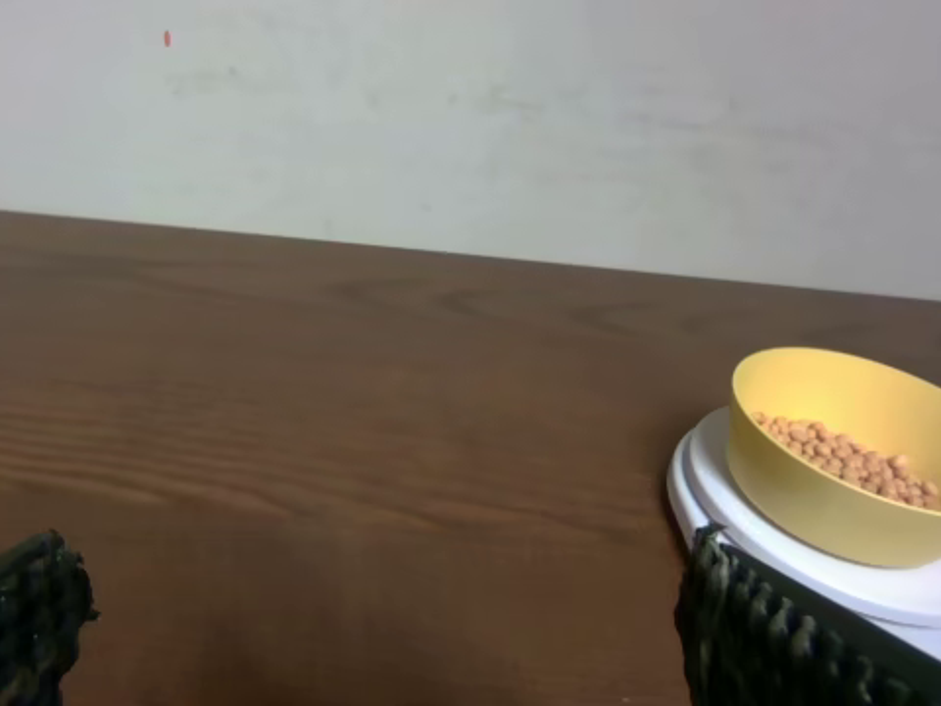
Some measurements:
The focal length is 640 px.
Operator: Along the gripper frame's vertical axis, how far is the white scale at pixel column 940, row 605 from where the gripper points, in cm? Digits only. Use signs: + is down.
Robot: 14
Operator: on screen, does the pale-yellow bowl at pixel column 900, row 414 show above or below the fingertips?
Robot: above
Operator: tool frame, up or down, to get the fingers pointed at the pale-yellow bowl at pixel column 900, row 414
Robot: down
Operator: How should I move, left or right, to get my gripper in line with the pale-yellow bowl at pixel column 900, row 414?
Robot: right
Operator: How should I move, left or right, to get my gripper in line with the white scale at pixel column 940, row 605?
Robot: right
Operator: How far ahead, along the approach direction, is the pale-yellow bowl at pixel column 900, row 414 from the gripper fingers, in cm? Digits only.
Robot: 20
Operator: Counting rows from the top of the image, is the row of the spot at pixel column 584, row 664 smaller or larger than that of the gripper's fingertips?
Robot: larger
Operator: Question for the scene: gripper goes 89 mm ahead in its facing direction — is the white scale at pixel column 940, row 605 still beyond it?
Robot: yes
